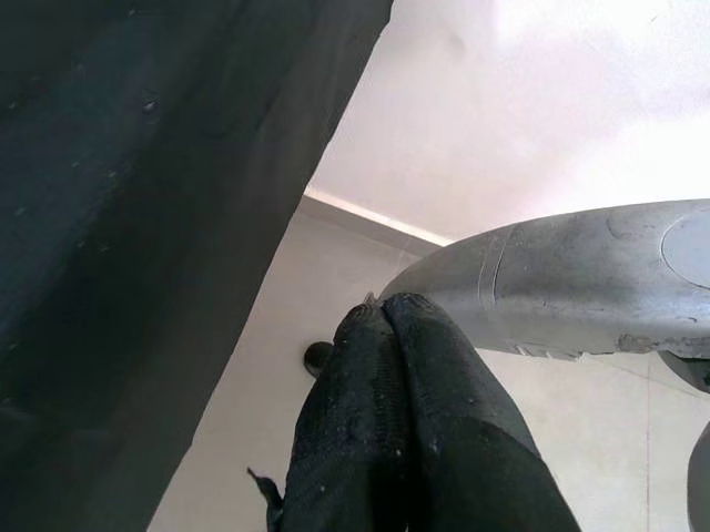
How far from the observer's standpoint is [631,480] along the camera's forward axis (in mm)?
862

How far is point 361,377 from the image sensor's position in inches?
2.72

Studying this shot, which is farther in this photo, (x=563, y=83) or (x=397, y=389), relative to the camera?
(x=563, y=83)

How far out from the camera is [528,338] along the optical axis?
1.018 ft

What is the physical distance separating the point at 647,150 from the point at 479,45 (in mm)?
263

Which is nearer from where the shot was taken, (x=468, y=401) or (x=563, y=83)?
(x=468, y=401)

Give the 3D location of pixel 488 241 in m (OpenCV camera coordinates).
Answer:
(0.094, -0.018, 0.331)

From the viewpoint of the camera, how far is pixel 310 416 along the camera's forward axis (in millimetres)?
68

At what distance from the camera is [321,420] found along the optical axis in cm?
6.5

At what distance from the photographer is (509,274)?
298 mm

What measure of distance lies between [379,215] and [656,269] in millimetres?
706

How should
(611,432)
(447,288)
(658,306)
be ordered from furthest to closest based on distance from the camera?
(611,432)
(447,288)
(658,306)

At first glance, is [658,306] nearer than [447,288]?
Yes

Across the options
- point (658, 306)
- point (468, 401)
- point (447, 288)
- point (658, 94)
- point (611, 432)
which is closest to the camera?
point (468, 401)

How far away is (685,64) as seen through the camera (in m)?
0.473

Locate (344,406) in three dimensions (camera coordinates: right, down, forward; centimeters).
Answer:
(-0.2, 2.0, 6.5)

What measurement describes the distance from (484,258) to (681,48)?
0.349 m

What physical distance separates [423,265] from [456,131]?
11.82 inches

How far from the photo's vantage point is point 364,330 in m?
0.081

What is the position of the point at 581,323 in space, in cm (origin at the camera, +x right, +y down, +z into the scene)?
(12.7, 3.3, 26.0)

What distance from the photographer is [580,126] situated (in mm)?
572

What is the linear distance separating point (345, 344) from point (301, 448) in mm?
20
